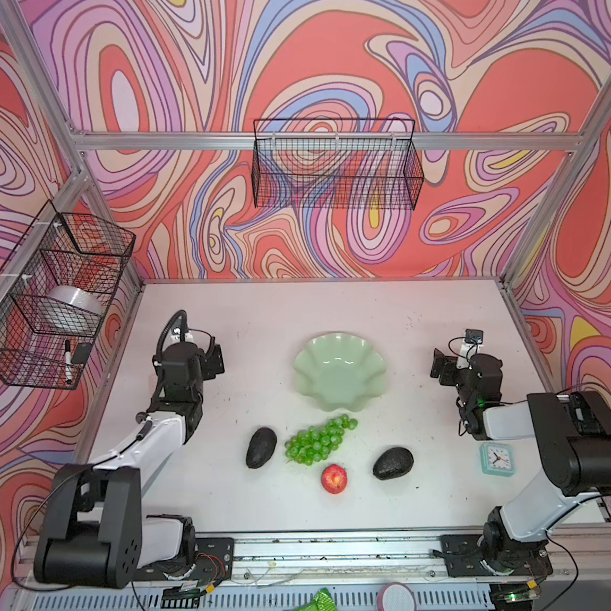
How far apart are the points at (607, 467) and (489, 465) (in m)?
0.396
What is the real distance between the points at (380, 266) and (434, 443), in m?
0.574
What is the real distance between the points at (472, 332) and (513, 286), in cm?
55.9
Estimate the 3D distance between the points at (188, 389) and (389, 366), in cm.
56.0
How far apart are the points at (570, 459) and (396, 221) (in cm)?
79.9
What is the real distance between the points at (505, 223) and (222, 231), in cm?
82.8
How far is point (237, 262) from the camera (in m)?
1.225
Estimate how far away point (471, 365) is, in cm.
77.5
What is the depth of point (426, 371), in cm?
103.4
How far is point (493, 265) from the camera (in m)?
1.262
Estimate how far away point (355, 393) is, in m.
0.983
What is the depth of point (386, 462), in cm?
82.5
